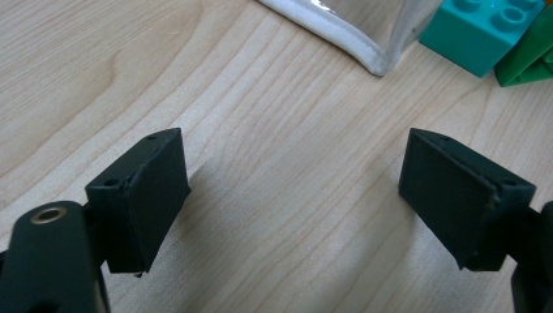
Does point column 106, row 37 fall at a range of less than 8.6cm from the camera? Write 1 for yes and 0 for no.
0

Estimate the true distance between point column 153, row 74 and point column 281, row 132. [cm] Round it.
6

Relative to point column 462, row 215, how far back does point column 153, row 74 sit in cm? Round it.
6

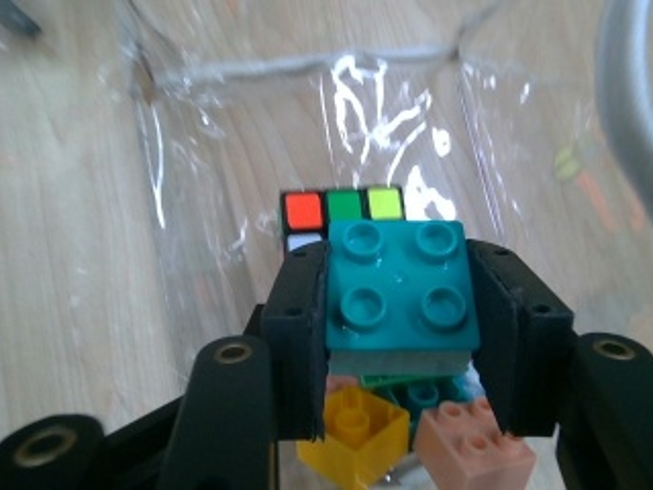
Does point column 56, row 33 fall at a range of less than 40cm from the camera? Write 1 for yes and 0 for no.
1

Estimate the true distance between point column 9, row 388 and point column 400, row 390. [cm] Round it.
18

Relative to point column 386, row 335, how far back does point column 523, row 96 sit in cm? Round it.
20

